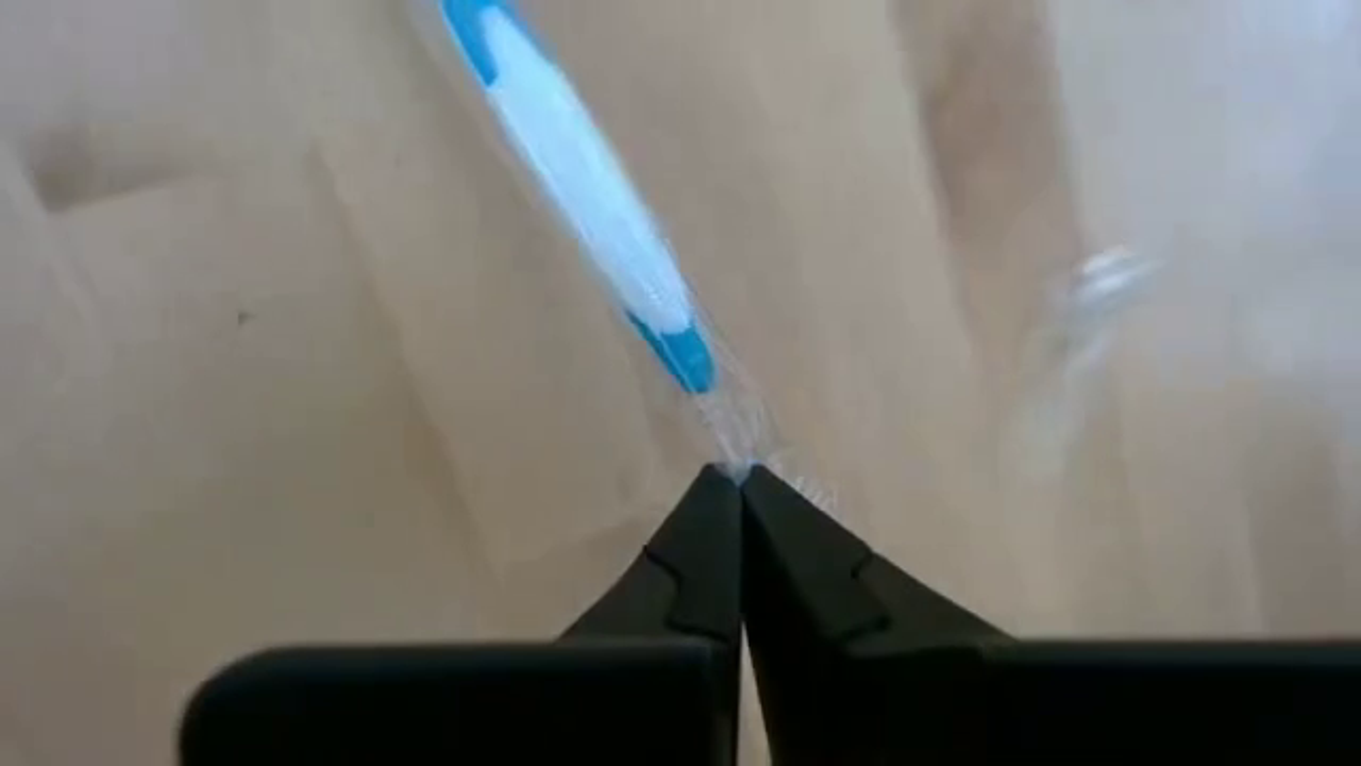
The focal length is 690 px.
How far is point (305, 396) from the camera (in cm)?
14.1
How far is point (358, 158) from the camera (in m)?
0.139
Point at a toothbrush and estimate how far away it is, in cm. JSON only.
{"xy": [545, 120], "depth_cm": 14.9}
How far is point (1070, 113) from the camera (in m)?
0.191
